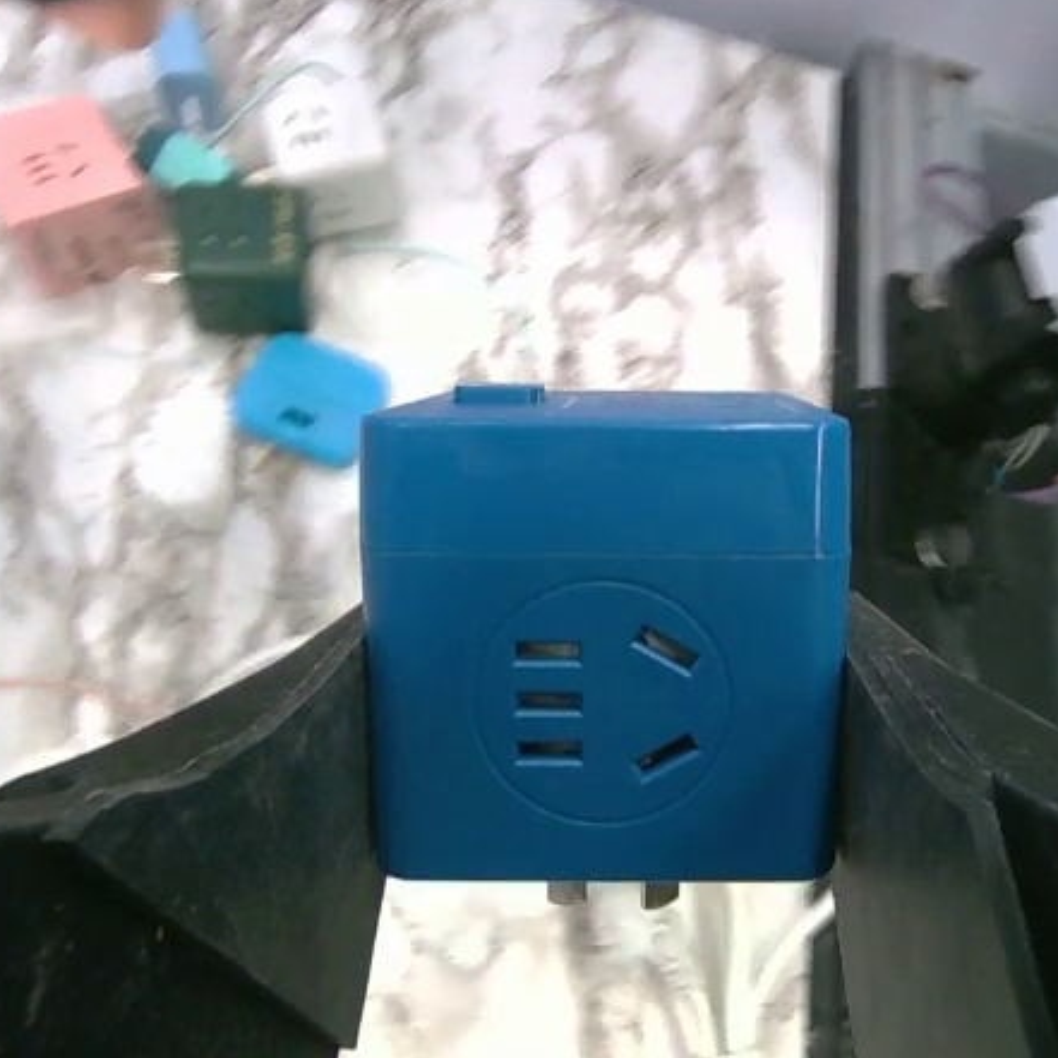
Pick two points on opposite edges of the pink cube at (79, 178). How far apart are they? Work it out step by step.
Actual size ≈ 6.1 cm
Edges: (5, 223), (125, 152)
Apparent size = √((125 - 5)² + (223 - 152)²) = 139 px
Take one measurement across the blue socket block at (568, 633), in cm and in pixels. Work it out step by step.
Actual size ≈ 5.7 cm
Edges: (369, 632), (844, 636)
Apparent size = √((844 - 369)² + (636 - 632)²) = 475 px
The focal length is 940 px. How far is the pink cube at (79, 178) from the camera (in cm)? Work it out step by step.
Distance = focal length · actual size / apparent size = 940 · 6.1 / 139 = 41.3 cm
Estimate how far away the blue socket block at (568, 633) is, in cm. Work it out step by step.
Distance = focal length · actual size / apparent size = 940 · 5.7 / 475 = 11.3 cm
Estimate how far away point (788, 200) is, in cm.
62.2
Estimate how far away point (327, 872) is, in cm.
10.1
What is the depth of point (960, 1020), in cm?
7.5
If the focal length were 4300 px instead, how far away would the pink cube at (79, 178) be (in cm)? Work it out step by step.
Distance = focal length · actual size / apparent size = 4300 · 6.1 / 139 = 188.7 cm
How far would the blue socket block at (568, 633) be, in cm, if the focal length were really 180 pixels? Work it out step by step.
Distance = focal length · actual size / apparent size = 180 · 5.7 / 475 = 2.2 cm
